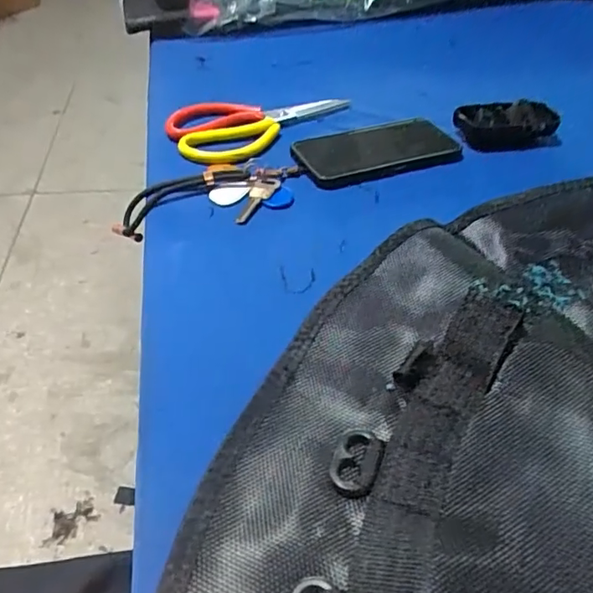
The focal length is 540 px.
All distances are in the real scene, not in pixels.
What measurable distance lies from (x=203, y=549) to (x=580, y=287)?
1.075 ft

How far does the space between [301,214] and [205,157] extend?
12.1 centimetres

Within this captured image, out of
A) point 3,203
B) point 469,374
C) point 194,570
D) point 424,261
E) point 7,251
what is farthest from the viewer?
point 3,203

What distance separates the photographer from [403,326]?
36.8 centimetres

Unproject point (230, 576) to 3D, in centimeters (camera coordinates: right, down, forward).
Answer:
(-3.2, 13.5, 25.9)

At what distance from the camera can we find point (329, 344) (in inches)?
14.39

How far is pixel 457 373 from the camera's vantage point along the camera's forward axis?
0.338 m

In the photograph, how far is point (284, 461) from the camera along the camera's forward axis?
0.990 feet

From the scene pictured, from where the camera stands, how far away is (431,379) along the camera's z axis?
33.8 cm

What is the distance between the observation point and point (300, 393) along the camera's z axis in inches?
13.34

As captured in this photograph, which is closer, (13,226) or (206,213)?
(206,213)

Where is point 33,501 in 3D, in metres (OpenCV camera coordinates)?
(-0.506, 0.393, 1.032)

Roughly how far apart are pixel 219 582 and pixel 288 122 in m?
0.468

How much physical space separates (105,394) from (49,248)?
1.918ft

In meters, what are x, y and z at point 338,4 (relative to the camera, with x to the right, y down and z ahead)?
(0.066, -0.451, 0.829)

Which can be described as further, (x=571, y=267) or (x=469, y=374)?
(x=571, y=267)

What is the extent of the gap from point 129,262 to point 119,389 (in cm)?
43.6

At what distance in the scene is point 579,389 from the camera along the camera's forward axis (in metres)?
0.333

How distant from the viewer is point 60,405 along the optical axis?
116.2 cm

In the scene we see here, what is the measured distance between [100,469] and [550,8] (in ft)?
4.094

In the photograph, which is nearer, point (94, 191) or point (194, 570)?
point (194, 570)

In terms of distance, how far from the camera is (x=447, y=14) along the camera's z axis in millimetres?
910

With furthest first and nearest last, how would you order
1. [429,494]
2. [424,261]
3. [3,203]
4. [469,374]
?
[3,203]
[424,261]
[469,374]
[429,494]
